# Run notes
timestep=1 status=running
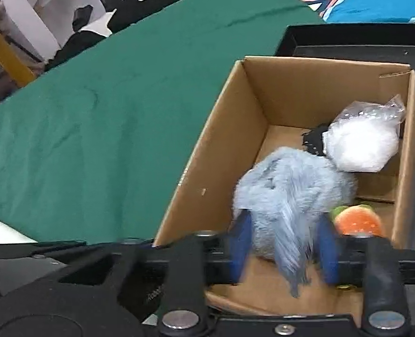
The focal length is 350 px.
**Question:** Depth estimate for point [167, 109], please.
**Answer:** 18.7 inches

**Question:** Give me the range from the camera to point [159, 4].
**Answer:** 45.4 inches

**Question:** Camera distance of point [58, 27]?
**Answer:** 86.2 inches

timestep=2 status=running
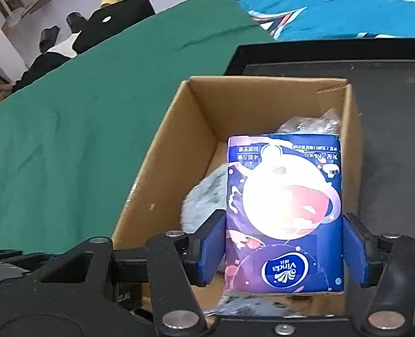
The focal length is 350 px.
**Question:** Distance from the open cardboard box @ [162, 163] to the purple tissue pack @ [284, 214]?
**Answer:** 7.2 inches

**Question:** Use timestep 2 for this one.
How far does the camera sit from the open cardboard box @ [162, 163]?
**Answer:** 11.6 inches

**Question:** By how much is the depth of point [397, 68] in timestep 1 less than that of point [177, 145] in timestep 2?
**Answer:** 3.4 inches

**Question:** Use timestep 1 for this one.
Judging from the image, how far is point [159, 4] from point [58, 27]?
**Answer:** 56.1 inches

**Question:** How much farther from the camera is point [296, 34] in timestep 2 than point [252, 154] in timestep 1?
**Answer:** 5.0 inches

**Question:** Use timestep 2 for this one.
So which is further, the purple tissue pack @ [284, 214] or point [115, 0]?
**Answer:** point [115, 0]

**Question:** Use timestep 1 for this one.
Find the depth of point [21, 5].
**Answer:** 59.7 inches

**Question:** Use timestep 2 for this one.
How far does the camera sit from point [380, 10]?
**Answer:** 16.8 inches

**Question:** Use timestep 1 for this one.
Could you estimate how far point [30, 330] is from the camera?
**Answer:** 2.2 inches

